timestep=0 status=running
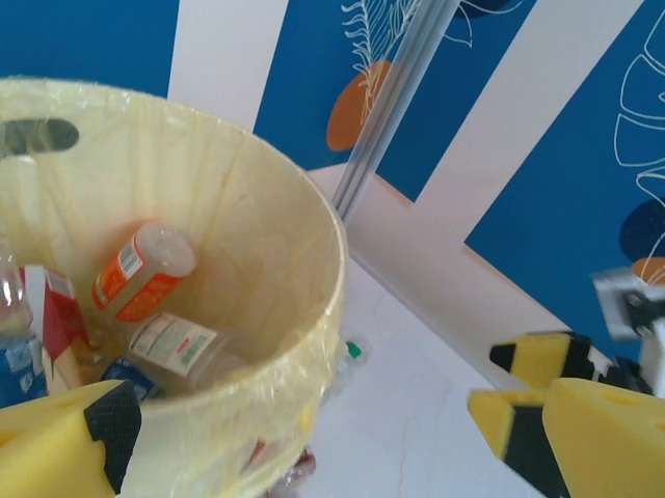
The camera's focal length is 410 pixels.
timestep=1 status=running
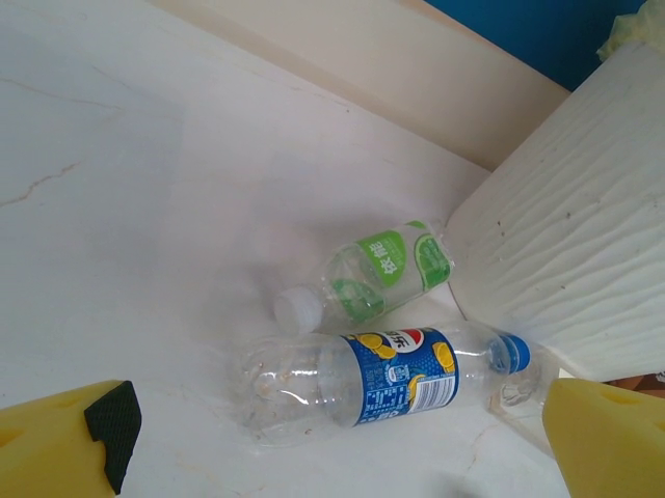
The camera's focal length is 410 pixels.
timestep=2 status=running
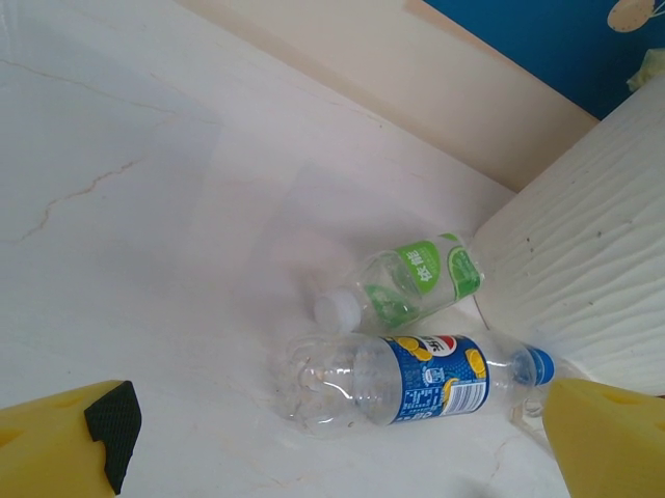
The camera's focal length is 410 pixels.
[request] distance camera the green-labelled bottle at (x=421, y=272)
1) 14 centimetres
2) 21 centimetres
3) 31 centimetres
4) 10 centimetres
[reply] 3
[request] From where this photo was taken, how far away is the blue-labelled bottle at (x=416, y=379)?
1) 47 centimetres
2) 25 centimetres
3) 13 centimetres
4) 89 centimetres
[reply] 2
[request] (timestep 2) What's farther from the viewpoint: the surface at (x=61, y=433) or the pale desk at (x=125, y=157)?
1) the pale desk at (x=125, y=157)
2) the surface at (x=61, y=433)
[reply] 1
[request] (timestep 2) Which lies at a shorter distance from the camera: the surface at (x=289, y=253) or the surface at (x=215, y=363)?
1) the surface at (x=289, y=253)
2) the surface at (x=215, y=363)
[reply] 2
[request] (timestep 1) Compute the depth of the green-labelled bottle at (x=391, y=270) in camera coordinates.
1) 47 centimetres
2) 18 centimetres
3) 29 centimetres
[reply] 3
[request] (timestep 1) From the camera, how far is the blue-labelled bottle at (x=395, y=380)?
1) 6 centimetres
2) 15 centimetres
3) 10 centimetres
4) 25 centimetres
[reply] 4
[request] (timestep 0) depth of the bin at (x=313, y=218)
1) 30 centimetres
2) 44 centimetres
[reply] 1
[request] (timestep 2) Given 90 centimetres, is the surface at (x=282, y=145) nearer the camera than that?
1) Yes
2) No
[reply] 1
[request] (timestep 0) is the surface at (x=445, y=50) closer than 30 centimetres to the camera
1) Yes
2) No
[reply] 2
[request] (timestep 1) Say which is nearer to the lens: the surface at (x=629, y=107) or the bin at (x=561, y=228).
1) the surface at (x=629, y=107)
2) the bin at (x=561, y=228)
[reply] 1
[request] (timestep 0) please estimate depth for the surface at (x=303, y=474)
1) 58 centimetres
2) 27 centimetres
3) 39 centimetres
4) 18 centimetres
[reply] 3
